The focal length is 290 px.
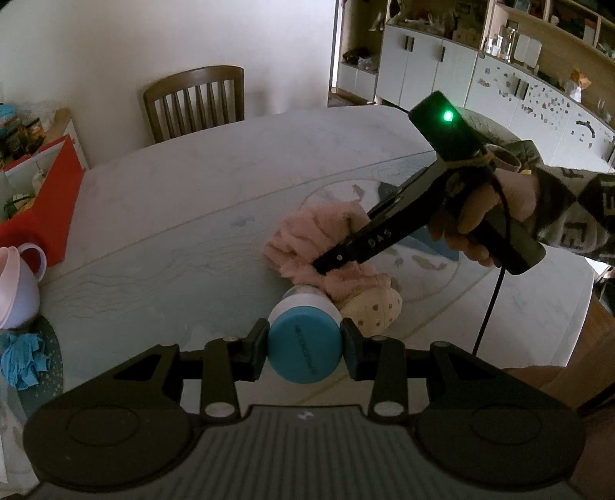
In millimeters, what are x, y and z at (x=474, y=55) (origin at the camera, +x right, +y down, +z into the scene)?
(1335, -1570, 1531)

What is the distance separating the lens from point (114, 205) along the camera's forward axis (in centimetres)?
42.2

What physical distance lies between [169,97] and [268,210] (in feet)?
3.248

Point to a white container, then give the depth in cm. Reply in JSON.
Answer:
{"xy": [306, 308], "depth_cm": 13.5}

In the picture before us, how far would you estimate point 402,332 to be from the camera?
11.83 inches

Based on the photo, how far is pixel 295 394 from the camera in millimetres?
253

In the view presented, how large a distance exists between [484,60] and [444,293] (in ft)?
7.453

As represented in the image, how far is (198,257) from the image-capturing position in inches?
14.08

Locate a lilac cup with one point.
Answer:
[19, 285]

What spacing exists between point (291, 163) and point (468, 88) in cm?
217.3

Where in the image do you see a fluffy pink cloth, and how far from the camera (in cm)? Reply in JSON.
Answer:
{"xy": [308, 239], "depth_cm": 28.8}

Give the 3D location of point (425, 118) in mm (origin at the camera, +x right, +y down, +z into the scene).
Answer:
(90, -103, 183)

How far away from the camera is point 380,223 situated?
20.9 centimetres

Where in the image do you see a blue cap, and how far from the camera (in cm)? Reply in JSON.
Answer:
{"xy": [305, 349], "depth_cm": 13.1}

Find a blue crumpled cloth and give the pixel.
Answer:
(23, 362)

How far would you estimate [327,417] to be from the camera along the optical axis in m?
0.056

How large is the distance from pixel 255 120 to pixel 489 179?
59.2cm

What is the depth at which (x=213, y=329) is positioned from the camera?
293mm

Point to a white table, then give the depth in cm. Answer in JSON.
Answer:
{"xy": [192, 200], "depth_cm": 43.2}

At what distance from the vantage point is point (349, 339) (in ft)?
0.403

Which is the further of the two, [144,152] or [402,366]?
[144,152]

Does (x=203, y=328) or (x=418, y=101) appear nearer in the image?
(x=203, y=328)

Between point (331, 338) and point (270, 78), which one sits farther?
point (270, 78)
